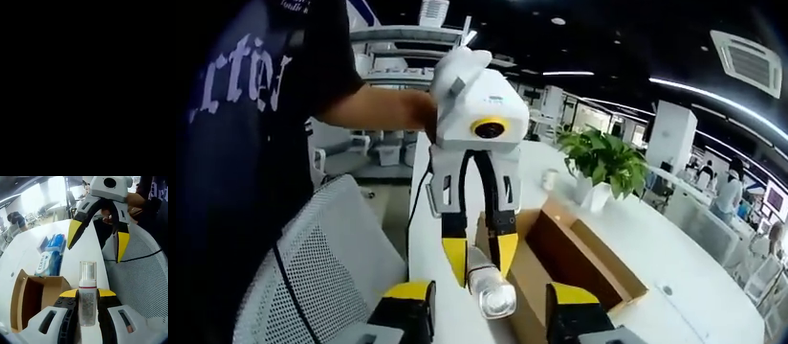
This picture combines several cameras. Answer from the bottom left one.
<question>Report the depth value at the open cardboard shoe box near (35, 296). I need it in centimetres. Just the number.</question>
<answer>22.4</answer>
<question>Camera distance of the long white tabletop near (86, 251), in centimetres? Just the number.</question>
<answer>39.8</answer>
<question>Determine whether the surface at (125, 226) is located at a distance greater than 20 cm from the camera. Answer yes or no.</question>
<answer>no</answer>
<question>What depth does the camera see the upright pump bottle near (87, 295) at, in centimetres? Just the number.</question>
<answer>10.3</answer>
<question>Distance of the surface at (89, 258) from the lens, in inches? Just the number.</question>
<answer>14.4</answer>
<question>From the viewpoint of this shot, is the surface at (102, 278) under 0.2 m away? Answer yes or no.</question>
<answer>no</answer>
